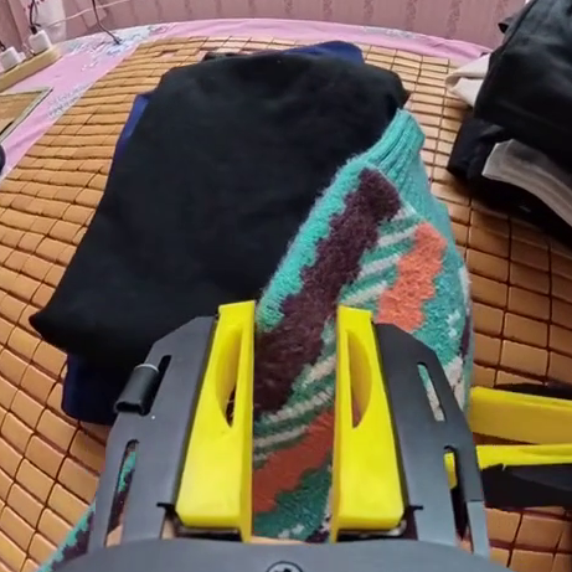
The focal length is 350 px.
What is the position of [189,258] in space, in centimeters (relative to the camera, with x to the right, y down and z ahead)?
(-4.4, -1.2, 15.4)

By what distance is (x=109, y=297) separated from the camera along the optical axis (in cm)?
14.7

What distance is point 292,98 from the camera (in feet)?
0.621

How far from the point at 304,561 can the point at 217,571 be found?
0.047 feet

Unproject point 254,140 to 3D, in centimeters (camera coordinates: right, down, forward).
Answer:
(-1.7, -7.8, 17.9)

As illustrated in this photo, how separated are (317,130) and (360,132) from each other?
0.023 m

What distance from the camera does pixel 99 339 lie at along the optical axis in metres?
0.139

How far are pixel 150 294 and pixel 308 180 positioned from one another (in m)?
0.091

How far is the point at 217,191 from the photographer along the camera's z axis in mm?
167

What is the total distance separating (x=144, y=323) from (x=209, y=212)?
5.9cm

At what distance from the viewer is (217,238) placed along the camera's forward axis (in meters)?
0.156

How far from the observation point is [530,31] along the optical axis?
0.470ft

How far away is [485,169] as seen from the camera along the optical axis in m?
0.220

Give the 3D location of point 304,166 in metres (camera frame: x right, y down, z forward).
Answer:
(0.009, -0.059, 0.168)

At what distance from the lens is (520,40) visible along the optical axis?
0.148 metres

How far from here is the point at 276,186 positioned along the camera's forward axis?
0.540 feet
